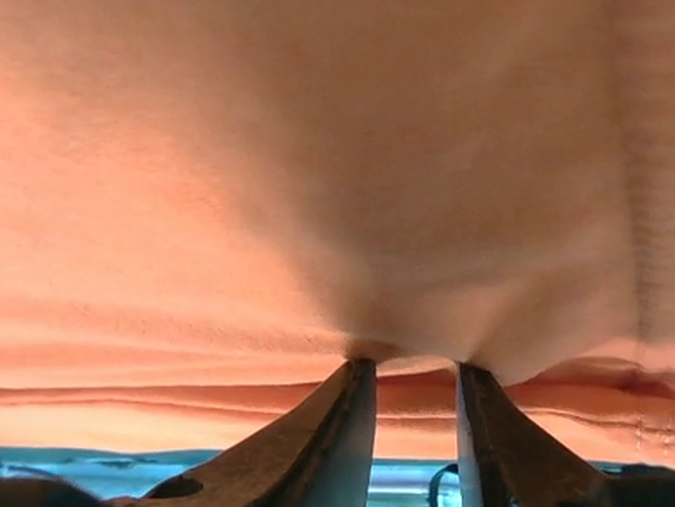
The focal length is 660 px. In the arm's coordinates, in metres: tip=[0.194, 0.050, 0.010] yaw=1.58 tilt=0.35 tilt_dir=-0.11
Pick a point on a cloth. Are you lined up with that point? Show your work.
Cloth: at (225, 140)
Going straight down, the gripper lands at: (414, 365)
Offset right in the image ≈ -0.015 m
Offset up in the image ≈ 0.088 m
Image right, in the arm's axes = (cos(yaw), sin(yaw)) = (cos(1.58), sin(1.58)) = (-0.009, 1.000)
Image up, in the arm's axes = (-sin(yaw), cos(yaw)) = (-1.000, -0.009)
Move = offset right × image right + offset up × image up = -0.015 × (-0.009, 1.000) + 0.088 × (-1.000, -0.009) = (-0.088, -0.016) m
Goal = tip + move = (0.194, 0.050) + (-0.088, -0.016) = (0.106, 0.034) m
Length of the move = √((-0.088)² + (-0.016)²) = 0.089 m
Lined up (within 0.02 m)? 0.089 ≥ 0.02, so no
